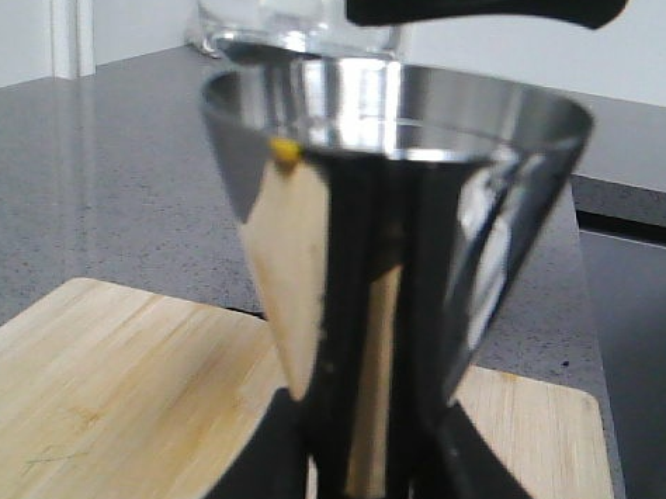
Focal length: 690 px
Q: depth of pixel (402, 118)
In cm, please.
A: 12.8
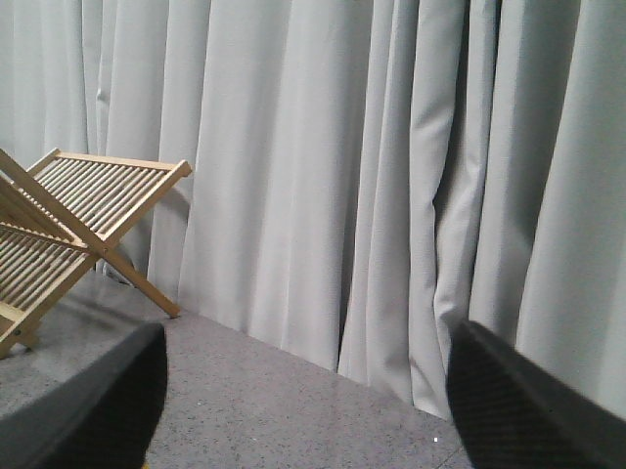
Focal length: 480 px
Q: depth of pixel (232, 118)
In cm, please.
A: 79.0
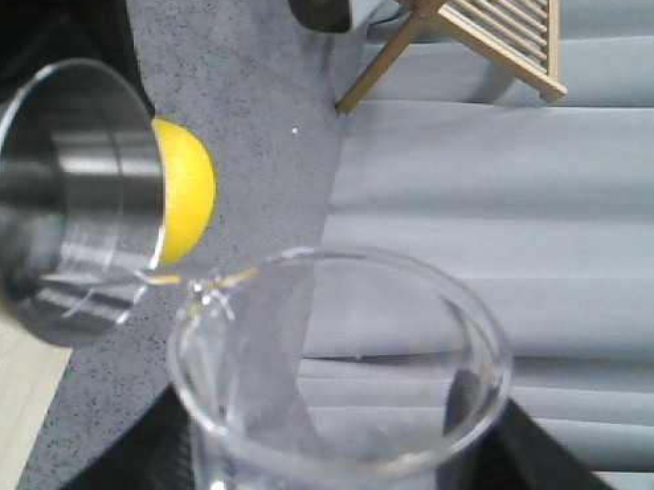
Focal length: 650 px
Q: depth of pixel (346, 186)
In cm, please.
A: 81.8
